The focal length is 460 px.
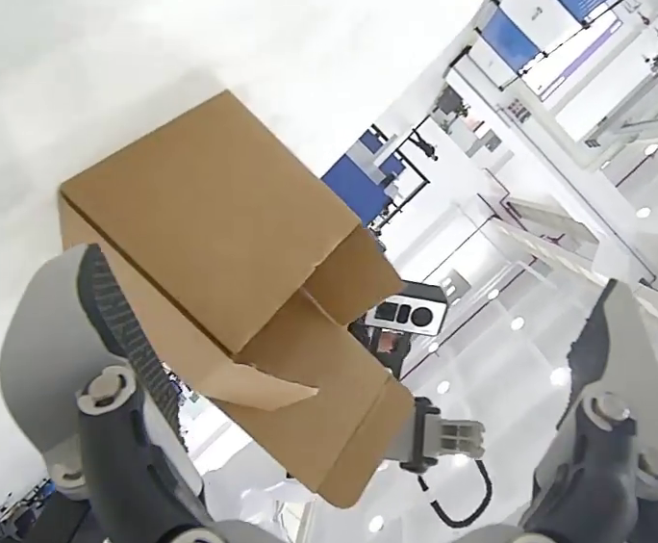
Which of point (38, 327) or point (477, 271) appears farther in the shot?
point (477, 271)

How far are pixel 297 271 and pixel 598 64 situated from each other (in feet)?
24.437

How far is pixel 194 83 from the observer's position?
0.167 meters

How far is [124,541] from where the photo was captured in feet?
0.227

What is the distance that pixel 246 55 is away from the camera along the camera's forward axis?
18.1 centimetres

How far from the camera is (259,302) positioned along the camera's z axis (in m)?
0.166

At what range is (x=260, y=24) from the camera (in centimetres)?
16.9

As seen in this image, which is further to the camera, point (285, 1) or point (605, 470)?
point (285, 1)

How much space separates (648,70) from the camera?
5934 millimetres

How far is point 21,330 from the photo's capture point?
9.2 cm

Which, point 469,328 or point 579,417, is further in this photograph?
point 469,328

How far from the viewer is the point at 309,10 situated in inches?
7.55

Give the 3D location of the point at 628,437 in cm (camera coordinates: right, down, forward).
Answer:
(5.3, 3.0, 7.7)

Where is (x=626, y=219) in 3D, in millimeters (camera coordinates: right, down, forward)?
(4055, -702, 5932)

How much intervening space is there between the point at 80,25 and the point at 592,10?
514.3 centimetres

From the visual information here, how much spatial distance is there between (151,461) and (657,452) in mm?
88

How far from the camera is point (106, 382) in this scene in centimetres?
8.6

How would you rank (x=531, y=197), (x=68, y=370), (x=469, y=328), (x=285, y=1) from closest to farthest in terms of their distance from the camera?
(x=68, y=370)
(x=285, y=1)
(x=531, y=197)
(x=469, y=328)

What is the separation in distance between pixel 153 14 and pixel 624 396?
141mm

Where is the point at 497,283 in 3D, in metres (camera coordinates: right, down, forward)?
(2.976, 0.214, 7.940)

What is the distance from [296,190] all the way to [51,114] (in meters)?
0.090

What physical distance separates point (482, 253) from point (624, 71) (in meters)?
3.410

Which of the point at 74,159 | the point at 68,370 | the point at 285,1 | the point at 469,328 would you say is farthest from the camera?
the point at 469,328
